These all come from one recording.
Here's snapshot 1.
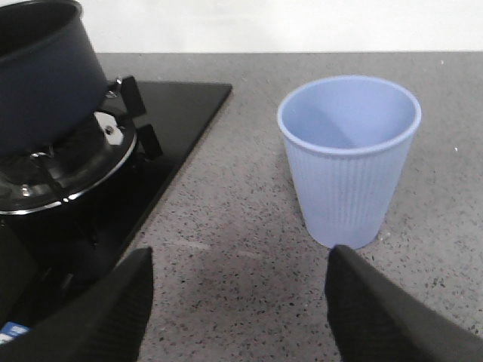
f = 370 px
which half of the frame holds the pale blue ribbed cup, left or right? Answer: right
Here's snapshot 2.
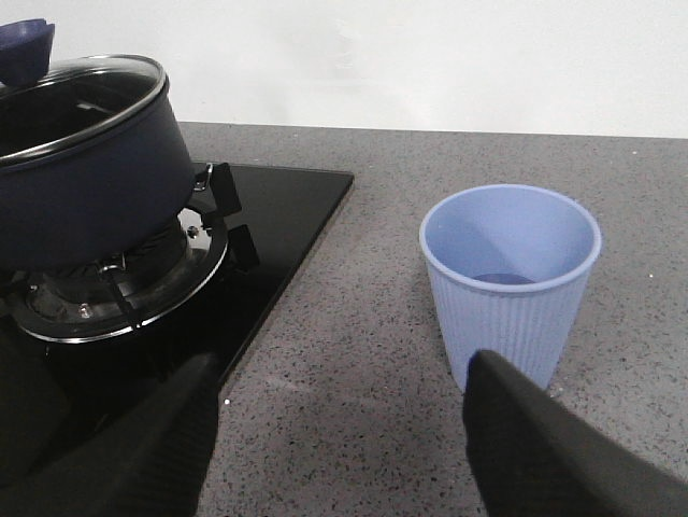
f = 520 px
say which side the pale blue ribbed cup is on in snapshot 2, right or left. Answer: right
